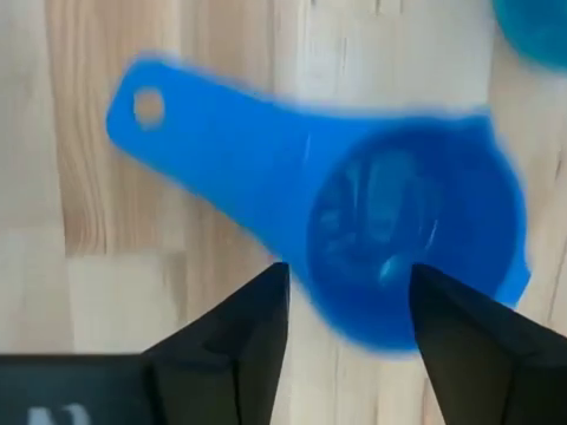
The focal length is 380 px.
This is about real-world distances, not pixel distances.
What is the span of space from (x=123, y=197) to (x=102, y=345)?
60 millimetres

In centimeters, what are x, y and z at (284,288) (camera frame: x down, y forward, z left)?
(1.8, 9.2, 0.0)

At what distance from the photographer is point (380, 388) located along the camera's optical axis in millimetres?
181

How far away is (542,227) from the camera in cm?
18.1

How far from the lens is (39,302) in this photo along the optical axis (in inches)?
5.94

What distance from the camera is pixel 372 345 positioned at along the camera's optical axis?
118 mm

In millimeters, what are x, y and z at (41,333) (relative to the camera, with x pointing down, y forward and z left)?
(46, 153, 91)

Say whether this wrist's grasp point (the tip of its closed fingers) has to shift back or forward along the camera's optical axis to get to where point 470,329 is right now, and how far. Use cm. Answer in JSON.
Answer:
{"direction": "back", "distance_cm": 3.9}

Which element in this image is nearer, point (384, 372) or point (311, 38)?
point (311, 38)

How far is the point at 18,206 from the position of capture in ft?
0.474

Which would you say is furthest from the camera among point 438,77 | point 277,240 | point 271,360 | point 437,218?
point 438,77

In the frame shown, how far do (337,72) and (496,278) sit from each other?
0.098 metres

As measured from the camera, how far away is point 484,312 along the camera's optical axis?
2.84 inches

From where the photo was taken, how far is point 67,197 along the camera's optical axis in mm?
147

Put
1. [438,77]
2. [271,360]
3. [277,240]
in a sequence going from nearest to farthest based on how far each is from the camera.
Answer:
[271,360] < [277,240] < [438,77]

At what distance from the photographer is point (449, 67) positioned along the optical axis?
16.1 centimetres

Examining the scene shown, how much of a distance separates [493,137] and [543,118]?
29 millimetres

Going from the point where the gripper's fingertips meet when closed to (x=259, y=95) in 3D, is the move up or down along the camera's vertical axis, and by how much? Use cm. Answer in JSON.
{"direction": "up", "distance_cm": 6.5}

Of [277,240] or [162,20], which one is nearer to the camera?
[277,240]

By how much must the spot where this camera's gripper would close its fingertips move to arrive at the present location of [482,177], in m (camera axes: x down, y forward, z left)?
(-0.031, 0.018, -0.048)

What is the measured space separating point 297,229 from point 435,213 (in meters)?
0.057

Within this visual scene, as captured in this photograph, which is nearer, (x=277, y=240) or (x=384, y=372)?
(x=277, y=240)

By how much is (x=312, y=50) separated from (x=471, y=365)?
0.126 m

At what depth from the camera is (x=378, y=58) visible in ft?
0.512

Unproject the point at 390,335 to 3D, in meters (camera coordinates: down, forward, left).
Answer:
(0.040, 0.123, -0.035)

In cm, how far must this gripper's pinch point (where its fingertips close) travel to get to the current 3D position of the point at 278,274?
2.4

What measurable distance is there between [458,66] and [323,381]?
0.504 ft
